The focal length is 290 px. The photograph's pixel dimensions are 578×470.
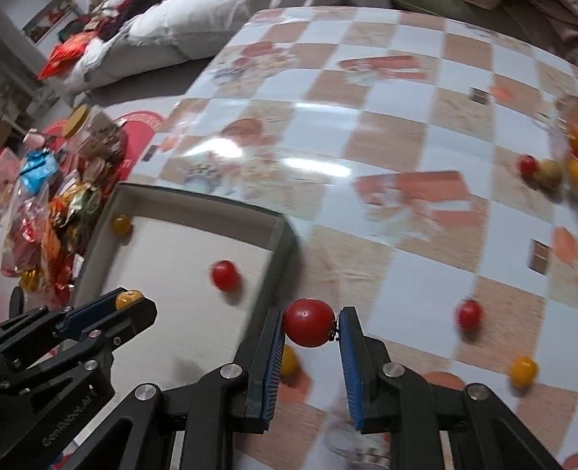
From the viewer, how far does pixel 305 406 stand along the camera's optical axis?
0.571 feet

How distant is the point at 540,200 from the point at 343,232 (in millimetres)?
177

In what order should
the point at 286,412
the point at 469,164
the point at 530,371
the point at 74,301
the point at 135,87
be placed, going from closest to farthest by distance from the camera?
the point at 530,371, the point at 286,412, the point at 469,164, the point at 74,301, the point at 135,87

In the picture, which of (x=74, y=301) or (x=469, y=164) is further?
(x=74, y=301)

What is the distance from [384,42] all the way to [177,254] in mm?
348

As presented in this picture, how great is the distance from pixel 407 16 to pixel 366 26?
2.59 inches

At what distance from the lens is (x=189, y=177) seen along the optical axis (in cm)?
28.7

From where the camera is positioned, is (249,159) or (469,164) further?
(249,159)

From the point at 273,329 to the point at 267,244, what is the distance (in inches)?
5.02

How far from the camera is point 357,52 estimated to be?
294mm

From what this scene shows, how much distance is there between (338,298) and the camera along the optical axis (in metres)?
0.20

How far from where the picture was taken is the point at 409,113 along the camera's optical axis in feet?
0.78

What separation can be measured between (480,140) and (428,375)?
20.5cm

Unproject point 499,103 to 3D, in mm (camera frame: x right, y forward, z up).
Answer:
(215, 214, 141)

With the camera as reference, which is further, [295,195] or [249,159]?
[249,159]

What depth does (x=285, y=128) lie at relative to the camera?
272 millimetres

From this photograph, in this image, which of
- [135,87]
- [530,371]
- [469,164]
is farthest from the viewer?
[135,87]

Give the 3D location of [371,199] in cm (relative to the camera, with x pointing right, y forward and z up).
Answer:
(6.5, 21.7, 2.9)

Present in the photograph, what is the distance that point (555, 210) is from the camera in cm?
16.3

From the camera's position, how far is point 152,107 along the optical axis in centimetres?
140.6

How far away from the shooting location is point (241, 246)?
0.23 m

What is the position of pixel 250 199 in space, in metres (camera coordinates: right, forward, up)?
(-0.034, 0.251, 0.031)

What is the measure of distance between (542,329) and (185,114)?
443 millimetres
